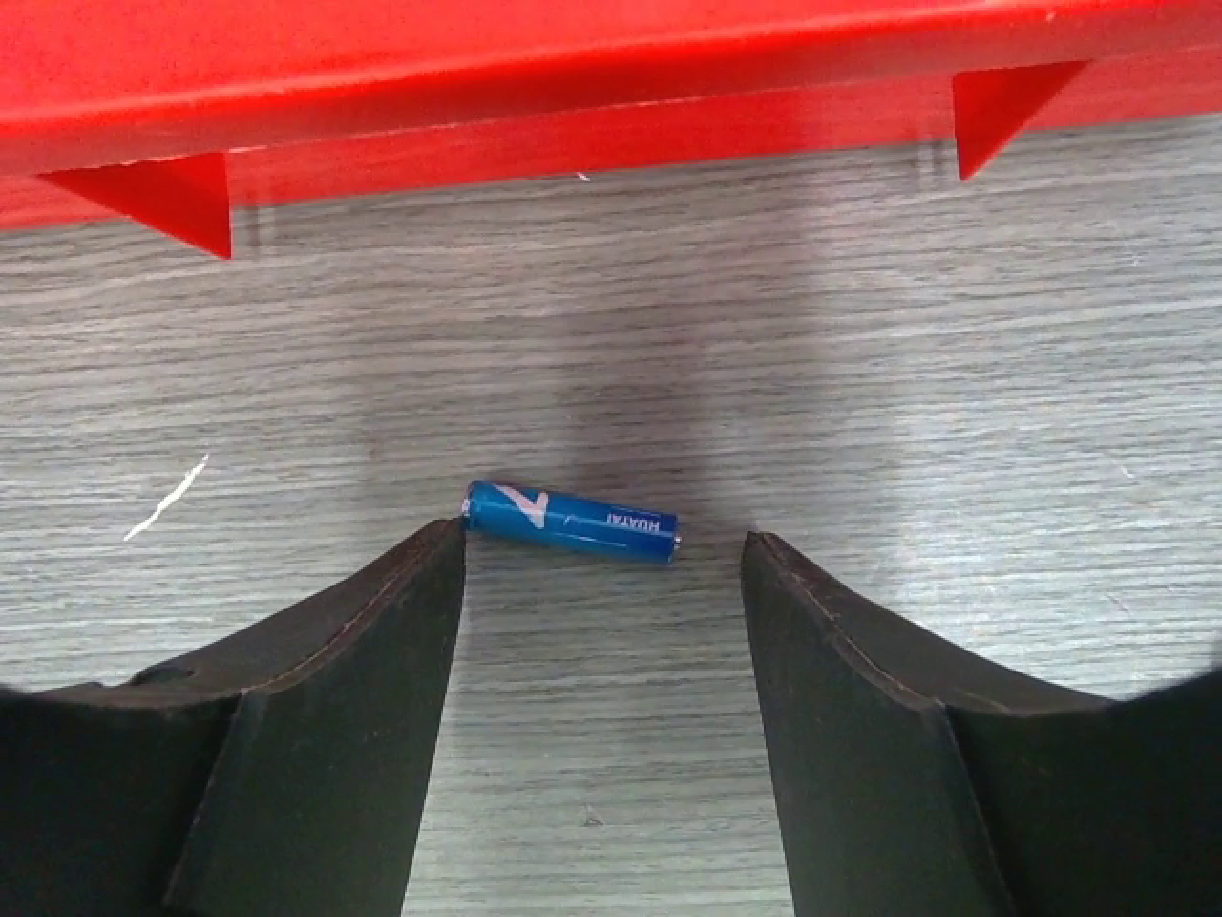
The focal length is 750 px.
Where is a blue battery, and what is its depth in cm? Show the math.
Position in the image: (573, 518)
Endpoints: (462, 504), (679, 540)
Size in the image = √((679 - 462)² + (540 - 504)²) = 220 px
Real size ≈ 4.3 cm
Distance from the camera = focal length × real size / size in the image = 750 × 4.3 / 220 = 14.7 cm
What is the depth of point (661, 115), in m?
0.121
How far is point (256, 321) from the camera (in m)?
0.158
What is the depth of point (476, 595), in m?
0.155
